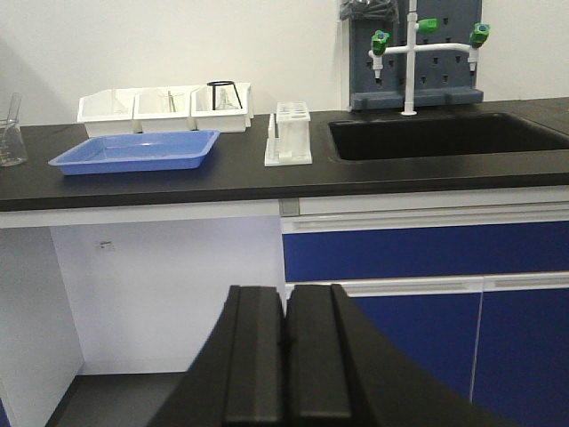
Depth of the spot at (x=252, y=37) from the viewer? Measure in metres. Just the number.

1.41

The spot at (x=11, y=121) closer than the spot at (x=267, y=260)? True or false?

true

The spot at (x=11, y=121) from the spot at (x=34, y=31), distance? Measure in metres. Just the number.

0.58

